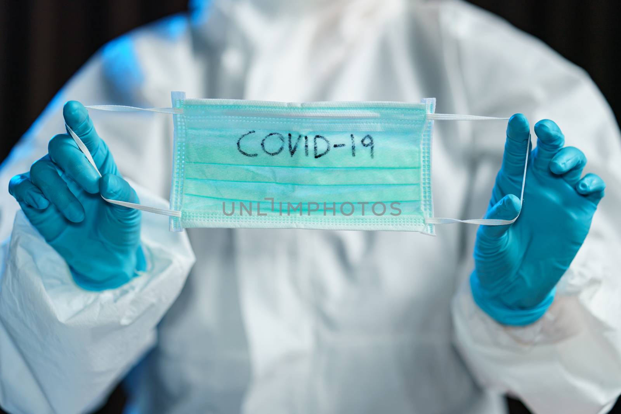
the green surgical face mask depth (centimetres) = 53.1
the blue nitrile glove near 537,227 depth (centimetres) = 55.2
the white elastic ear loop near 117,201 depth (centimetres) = 51.4
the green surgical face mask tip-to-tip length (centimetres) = 29.9
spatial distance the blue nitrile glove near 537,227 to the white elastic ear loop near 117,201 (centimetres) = 29.5
